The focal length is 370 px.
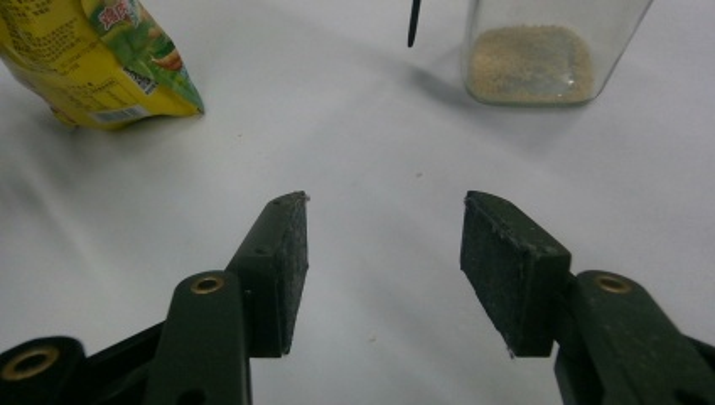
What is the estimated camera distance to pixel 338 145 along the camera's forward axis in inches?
7.97

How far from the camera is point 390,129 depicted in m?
0.203

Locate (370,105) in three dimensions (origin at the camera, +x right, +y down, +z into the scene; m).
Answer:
(0.008, -0.058, 0.216)

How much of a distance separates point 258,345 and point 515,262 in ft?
0.183

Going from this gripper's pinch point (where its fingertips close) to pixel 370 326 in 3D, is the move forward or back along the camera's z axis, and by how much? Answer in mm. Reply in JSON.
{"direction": "forward", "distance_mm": 35}

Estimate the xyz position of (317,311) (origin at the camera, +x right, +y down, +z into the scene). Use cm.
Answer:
(-1.6, 4.5, 15.4)

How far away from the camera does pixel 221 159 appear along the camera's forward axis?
0.210 meters

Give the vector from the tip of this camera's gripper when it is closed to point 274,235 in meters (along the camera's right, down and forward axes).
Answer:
(-0.027, -0.001, -0.031)

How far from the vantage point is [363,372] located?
0.139 meters

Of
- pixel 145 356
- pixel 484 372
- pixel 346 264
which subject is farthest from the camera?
pixel 346 264

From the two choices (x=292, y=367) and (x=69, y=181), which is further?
(x=69, y=181)

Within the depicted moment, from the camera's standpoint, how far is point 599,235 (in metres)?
0.153

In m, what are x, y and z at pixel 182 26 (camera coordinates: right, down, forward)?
(-0.142, -0.145, 0.297)

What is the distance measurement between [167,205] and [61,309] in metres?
0.067

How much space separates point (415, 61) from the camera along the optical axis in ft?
0.758

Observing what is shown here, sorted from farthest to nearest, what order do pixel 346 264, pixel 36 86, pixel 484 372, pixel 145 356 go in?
pixel 36 86 → pixel 346 264 → pixel 484 372 → pixel 145 356

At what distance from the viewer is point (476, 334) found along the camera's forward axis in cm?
14.0

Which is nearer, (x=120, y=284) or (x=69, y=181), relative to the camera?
(x=120, y=284)

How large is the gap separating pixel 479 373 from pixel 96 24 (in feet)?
0.747

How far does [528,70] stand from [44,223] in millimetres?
274

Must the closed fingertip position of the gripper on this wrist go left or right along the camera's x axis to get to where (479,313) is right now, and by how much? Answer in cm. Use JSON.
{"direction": "right", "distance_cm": 4.0}

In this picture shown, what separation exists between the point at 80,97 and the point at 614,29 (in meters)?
0.264

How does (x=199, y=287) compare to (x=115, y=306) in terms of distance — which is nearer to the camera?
(x=199, y=287)

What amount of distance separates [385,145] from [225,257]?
0.099 metres

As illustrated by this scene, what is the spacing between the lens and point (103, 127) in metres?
0.226

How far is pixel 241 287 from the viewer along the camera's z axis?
0.233 feet

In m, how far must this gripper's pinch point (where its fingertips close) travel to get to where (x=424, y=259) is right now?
0.054
